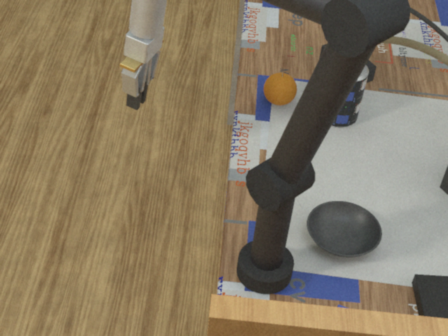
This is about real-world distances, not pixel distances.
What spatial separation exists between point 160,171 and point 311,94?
1.56 metres

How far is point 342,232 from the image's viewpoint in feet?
4.00

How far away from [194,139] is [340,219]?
4.345ft

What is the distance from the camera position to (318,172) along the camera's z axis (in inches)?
52.01

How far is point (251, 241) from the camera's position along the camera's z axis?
114.8 cm

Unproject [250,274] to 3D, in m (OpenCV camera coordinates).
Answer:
(0.037, 0.148, 1.105)

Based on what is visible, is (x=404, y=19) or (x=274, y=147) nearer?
(x=404, y=19)

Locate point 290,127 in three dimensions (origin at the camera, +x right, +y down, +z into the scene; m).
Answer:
(0.078, -0.048, 0.925)

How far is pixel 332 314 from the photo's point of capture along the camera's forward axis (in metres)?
0.55

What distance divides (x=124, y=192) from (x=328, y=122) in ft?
4.88

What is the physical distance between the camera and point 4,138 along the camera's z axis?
2.45m

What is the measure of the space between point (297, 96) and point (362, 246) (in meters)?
0.38

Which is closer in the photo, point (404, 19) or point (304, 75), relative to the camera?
point (404, 19)

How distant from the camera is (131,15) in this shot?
108.7 centimetres

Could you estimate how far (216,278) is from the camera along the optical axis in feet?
6.93

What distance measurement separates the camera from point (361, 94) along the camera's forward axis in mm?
1375

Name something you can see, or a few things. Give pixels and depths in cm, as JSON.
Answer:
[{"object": "bowl", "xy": [344, 229], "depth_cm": 122.4}]

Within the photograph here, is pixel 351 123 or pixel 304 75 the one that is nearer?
pixel 351 123
